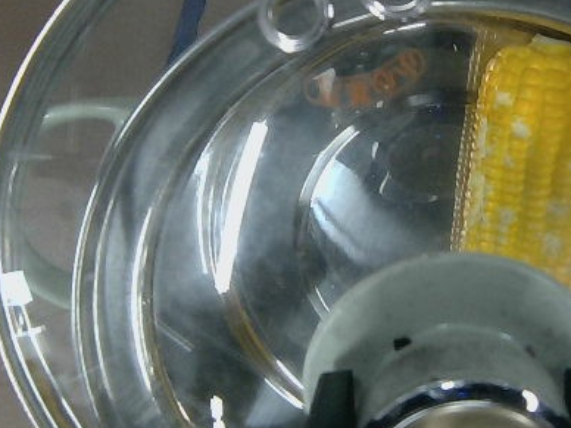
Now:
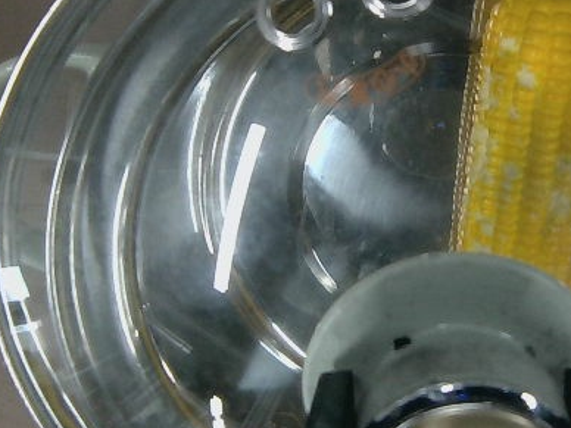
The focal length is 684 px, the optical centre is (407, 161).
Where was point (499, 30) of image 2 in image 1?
[494, 84]
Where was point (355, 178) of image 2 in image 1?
[357, 222]
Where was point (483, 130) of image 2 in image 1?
[480, 176]
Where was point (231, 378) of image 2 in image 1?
[239, 411]
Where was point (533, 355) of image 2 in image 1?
moved
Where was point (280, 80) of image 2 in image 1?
[290, 126]
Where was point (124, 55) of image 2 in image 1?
[153, 107]
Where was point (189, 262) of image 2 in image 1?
[201, 298]
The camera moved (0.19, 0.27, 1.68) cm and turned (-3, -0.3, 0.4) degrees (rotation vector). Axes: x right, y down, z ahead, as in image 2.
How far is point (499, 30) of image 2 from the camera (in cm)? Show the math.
Match in image 1: (494, 84)
Lens distortion: small
Corrected for the turn = (494, 84) rotated by (3, 0.3, -0.4) degrees = (498, 47)
Disparity in y = 47 - 30 = 17 px
Pixels from centre = 47 - 161 = -114 px
Depth = (focal length * move down - pixels from centre * move ahead) / disparity = (684 * 0.27 - (-114) * 1.68) / 17 = (184.68 - (-191.52)) / 17 = 376.2 / 17 = 22.1 cm
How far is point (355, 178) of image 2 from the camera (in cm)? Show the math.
Match in image 1: (357, 222)
Lens distortion: small
Corrected for the turn = (357, 222) rotated by (3, 0.3, -0.4) degrees = (361, 186)
Disparity in y = 186 - 178 = 8 px, too small to triangulate
Depth ≈ 29.2 cm
